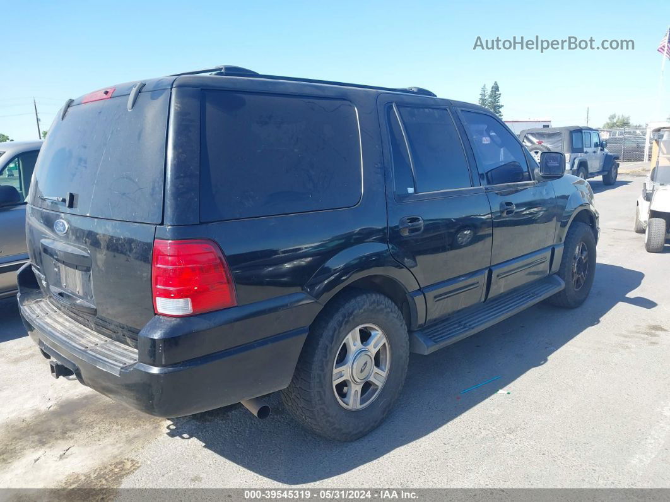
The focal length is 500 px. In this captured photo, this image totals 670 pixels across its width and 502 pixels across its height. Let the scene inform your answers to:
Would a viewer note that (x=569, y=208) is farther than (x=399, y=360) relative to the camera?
Yes

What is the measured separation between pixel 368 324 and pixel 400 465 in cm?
79

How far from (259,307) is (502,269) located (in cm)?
237

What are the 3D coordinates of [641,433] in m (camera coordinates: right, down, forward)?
(1.86, 1.11, 3.05)

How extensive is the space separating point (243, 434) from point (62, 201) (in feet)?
5.77

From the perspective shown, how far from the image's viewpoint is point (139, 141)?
246 cm

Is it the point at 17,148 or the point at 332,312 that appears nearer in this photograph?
the point at 332,312

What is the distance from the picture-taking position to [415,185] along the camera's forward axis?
3.34 metres

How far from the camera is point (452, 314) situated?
3773mm

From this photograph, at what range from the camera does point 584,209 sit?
523 centimetres

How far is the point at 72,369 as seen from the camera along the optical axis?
2.67 m

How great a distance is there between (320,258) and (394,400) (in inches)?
46.0

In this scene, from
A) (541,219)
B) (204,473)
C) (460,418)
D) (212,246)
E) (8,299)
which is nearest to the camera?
(212,246)

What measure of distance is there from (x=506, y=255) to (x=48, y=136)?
3481mm

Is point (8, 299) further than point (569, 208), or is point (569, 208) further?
point (8, 299)

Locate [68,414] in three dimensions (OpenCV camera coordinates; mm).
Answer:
(-1815, 1113, 3420)

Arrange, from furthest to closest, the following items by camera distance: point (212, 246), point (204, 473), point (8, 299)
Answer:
point (8, 299) > point (204, 473) > point (212, 246)

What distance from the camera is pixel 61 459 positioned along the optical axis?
115 inches

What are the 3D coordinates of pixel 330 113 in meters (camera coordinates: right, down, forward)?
(-0.02, -0.80, 2.94)

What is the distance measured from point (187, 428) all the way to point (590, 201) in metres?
4.55

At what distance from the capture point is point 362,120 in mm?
3096

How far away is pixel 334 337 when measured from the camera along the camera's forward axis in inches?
109

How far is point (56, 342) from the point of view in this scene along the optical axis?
2.79 metres
